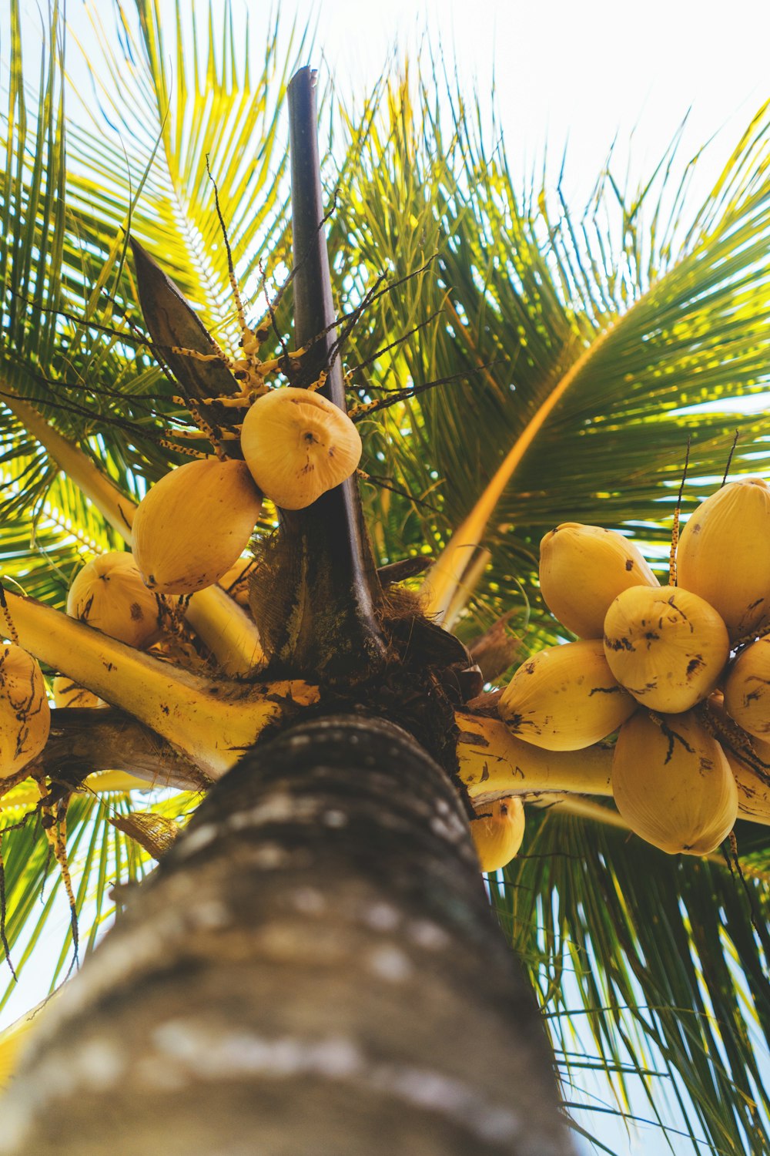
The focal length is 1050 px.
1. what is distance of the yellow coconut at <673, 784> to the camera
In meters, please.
1.41
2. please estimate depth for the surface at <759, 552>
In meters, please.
1.43
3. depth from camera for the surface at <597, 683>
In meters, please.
1.47
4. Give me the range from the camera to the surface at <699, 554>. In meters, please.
1.47
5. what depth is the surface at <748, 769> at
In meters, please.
1.52
